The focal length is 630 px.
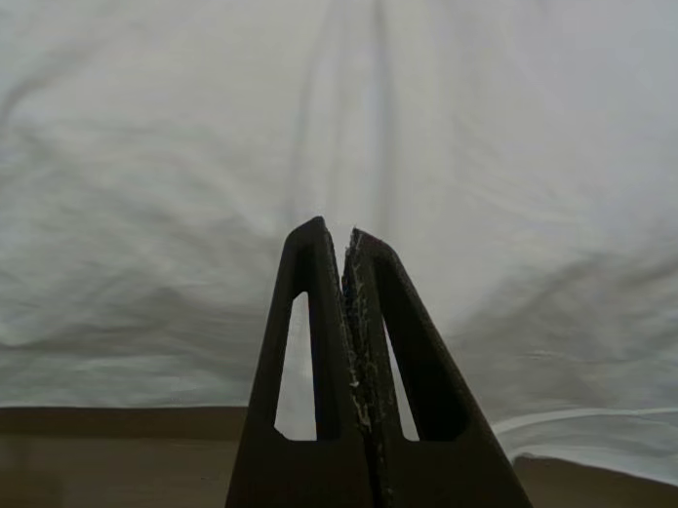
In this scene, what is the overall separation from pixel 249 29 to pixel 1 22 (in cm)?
12.4

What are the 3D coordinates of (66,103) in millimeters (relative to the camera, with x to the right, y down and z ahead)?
(-136, -75, 309)

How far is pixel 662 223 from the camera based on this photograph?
28.1 centimetres

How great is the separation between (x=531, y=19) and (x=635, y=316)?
14.7 cm

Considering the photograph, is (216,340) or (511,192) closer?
(511,192)

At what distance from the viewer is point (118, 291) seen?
0.329 meters

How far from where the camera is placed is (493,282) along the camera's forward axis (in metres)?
0.280

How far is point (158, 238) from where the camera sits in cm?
31.6

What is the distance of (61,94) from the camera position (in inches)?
12.16

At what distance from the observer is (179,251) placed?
12.48 inches

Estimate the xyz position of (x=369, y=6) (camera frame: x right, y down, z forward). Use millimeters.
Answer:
(14, -123, 320)

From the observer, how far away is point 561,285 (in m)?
0.284

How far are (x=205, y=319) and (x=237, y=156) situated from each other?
0.090 m

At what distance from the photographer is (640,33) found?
0.294 meters

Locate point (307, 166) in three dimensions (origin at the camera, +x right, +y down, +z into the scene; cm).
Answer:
(-1.6, -4.2, 30.4)

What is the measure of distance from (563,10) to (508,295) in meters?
0.135

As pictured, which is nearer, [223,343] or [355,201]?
[355,201]

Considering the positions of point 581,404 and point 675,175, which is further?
point 581,404

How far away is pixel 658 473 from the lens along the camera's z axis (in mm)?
374

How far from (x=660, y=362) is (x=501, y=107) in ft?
0.515

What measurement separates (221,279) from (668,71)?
0.227 m
